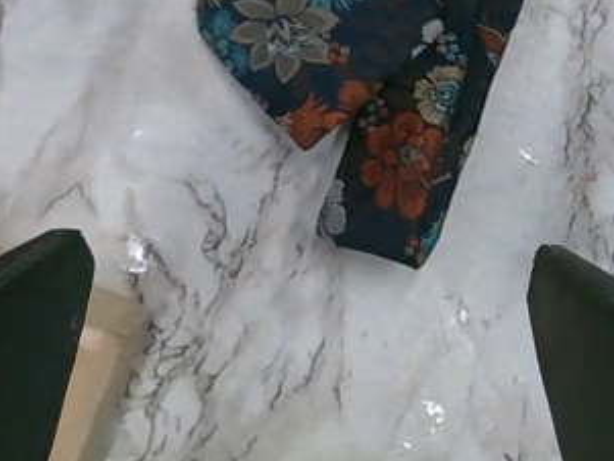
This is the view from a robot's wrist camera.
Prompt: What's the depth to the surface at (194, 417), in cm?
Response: roughly 27.3 cm

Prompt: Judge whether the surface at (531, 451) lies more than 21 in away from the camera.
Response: no

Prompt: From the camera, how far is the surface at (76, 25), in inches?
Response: roughly 10.2 in

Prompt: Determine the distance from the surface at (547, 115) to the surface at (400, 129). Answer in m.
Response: roughly 0.059 m

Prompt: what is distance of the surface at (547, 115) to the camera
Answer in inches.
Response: roughly 10.6 in

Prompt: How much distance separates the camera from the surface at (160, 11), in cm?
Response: roughly 26.0 cm

